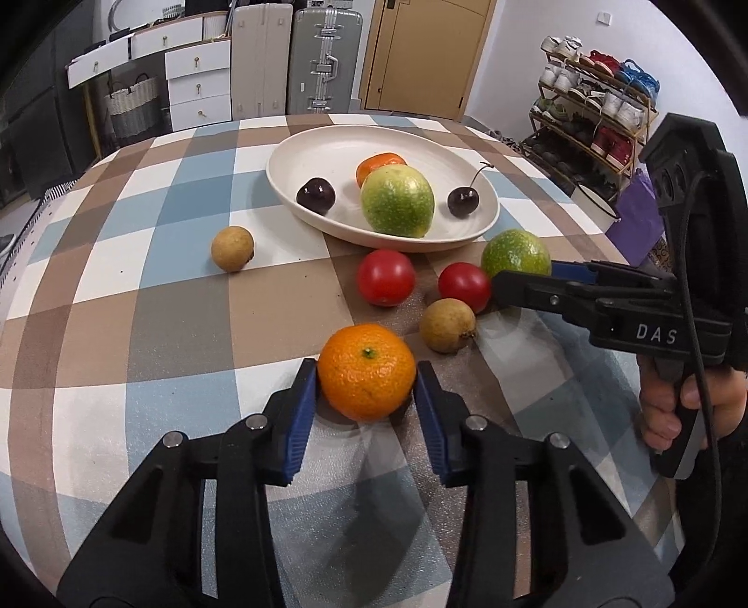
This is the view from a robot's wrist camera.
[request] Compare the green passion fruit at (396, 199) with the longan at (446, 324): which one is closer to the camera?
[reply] longan
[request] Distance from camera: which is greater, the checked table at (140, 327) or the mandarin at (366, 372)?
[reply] checked table
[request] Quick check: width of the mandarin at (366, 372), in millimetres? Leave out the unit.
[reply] 43
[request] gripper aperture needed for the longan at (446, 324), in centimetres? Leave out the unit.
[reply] 3.3
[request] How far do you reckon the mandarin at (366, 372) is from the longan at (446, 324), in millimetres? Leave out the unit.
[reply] 60
